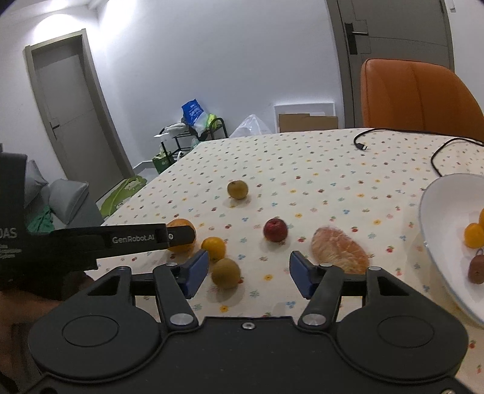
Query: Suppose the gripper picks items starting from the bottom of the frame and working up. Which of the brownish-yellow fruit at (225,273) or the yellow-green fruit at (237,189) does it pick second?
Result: the yellow-green fruit
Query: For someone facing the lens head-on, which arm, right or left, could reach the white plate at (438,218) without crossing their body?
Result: left
